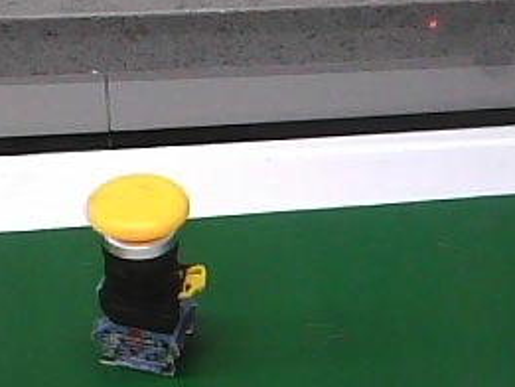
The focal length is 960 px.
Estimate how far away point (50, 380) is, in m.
0.383
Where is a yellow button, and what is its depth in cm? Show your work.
Location: (135, 208)
Edge pixels: (87, 209), (188, 209)
Apparent size = 188 - 87 = 101 px
Real size ≈ 3.6 cm
Depth = focal length × real size / apparent size = 960 × 3.6 / 101 = 34.2 cm
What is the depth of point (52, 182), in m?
0.611
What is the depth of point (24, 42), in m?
0.586
